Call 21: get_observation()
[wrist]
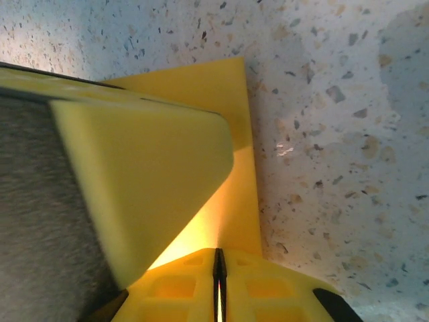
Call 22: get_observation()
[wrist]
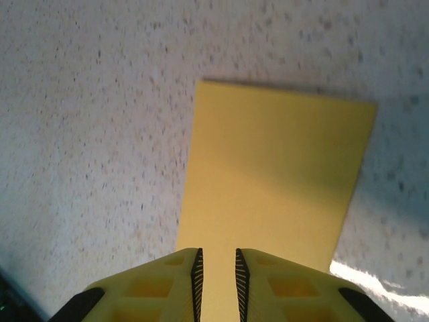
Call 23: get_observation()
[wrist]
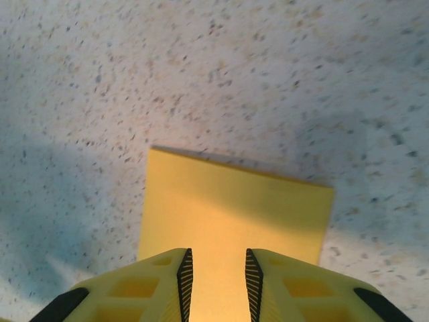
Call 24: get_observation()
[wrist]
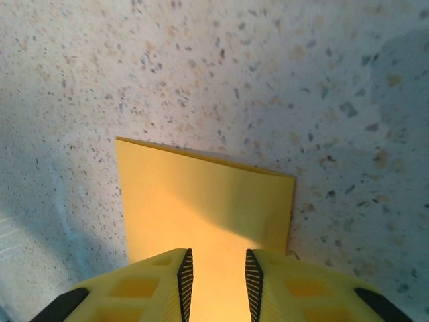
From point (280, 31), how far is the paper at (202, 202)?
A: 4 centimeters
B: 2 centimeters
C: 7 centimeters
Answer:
C: 7 centimeters
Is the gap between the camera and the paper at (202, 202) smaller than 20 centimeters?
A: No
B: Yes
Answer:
B: Yes
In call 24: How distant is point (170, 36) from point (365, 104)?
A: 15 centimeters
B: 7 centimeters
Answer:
B: 7 centimeters
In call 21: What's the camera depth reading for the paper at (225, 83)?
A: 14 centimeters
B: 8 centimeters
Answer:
B: 8 centimeters
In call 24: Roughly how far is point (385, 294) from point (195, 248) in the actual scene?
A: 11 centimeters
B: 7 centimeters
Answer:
B: 7 centimeters
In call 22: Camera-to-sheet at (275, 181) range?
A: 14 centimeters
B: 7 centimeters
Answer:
A: 14 centimeters
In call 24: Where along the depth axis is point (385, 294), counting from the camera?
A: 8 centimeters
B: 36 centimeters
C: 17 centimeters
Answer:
A: 8 centimeters
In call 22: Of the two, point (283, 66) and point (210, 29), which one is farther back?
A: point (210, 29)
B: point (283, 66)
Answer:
A: point (210, 29)
